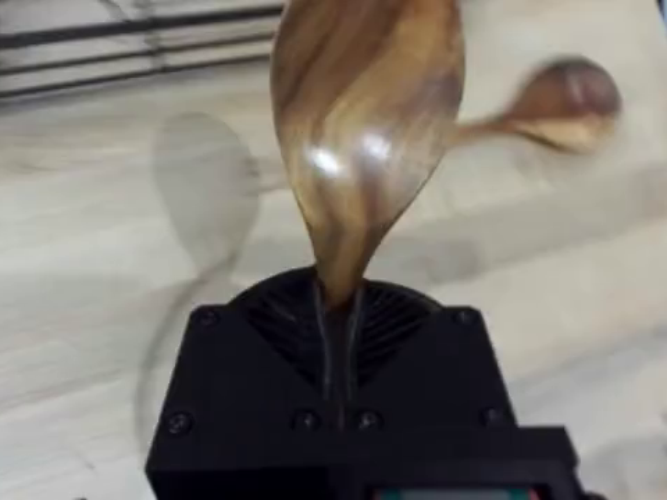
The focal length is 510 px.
the spot at column 652, row 100 camera range: 16.9 in.
the spot at column 482, row 163 distance to camera: 15.2 in.
the spot at column 489, row 57 depth beyond the spot at column 110, row 396: 3.6 in.
the spot at column 457, row 181 distance from lens: 14.9 in.
the spot at column 610, row 213 depth (from camera): 15.9 in.
